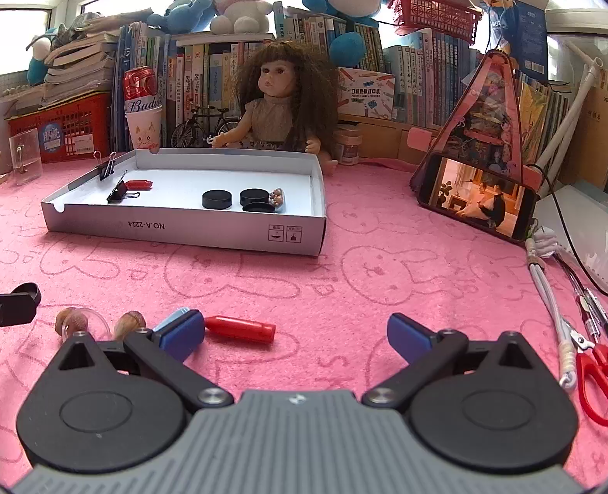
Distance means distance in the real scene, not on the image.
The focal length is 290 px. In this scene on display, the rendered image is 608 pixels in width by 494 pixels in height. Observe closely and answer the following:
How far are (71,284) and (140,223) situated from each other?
82mm

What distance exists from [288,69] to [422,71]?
0.973ft

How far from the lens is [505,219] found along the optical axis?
1.029 feet

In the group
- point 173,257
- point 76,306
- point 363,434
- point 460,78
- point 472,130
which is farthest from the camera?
point 460,78

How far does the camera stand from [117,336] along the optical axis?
0.129 m

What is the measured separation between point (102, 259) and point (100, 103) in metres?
0.477

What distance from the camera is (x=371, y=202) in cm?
36.4

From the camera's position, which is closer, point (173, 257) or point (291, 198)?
point (173, 257)

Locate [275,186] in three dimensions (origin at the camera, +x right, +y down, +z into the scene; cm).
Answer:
(-3.8, -7.9, 37.2)

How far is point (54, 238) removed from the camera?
0.217 meters

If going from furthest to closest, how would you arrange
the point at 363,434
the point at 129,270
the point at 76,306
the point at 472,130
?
1. the point at 472,130
2. the point at 129,270
3. the point at 76,306
4. the point at 363,434

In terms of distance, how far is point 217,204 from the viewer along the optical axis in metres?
0.297

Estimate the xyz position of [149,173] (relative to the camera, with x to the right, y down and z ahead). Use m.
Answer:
(-0.242, -0.115, 0.397)

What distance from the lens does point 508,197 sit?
0.311 meters

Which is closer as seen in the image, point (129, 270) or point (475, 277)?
point (129, 270)

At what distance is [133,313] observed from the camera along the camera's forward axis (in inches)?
5.66

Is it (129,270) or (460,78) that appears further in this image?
(460,78)

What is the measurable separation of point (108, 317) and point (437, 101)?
0.674 metres

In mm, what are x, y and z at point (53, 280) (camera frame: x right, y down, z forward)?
(-203, 29, 168)

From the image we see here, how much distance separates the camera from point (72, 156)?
49.7 cm

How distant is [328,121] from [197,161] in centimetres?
21.9

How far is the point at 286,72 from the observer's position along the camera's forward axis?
40.3cm

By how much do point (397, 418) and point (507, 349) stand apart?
0.053 metres
